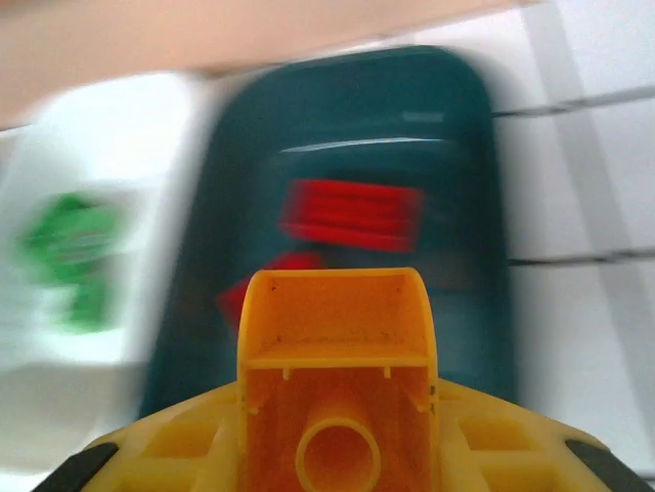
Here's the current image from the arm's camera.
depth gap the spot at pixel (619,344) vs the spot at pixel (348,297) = 10.9 centimeters
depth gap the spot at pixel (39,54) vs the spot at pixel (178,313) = 12.6 centimeters
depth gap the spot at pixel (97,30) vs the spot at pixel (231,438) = 24.3 centimeters
